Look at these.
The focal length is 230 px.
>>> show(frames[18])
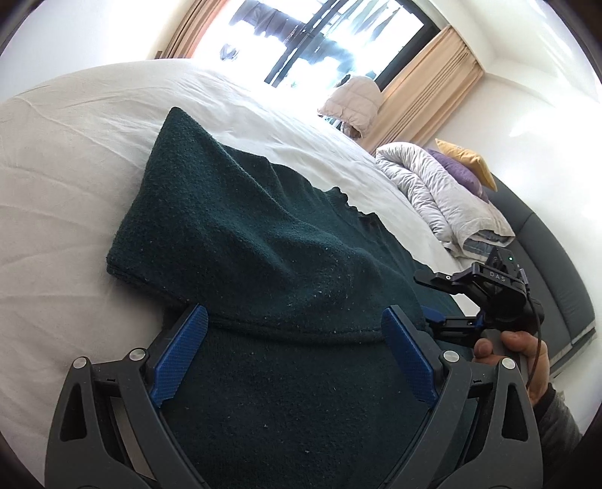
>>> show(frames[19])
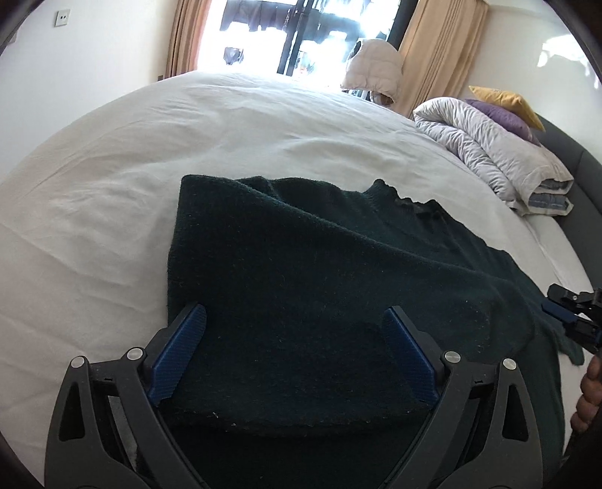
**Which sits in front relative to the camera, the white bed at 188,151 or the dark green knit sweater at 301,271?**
the dark green knit sweater

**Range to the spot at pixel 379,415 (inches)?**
3.3 in

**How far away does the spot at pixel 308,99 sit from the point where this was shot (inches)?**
24.0 in

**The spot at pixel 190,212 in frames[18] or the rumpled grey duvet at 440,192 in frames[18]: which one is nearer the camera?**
the spot at pixel 190,212 in frames[18]

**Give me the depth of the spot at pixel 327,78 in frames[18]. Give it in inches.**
92.8 in

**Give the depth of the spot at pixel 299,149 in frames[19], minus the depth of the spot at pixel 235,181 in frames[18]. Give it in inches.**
4.8 in

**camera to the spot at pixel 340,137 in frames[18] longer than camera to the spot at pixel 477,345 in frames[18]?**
yes

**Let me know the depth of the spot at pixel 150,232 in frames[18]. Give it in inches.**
4.1 in

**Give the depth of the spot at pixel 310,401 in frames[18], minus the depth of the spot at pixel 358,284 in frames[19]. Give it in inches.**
-1.2 in

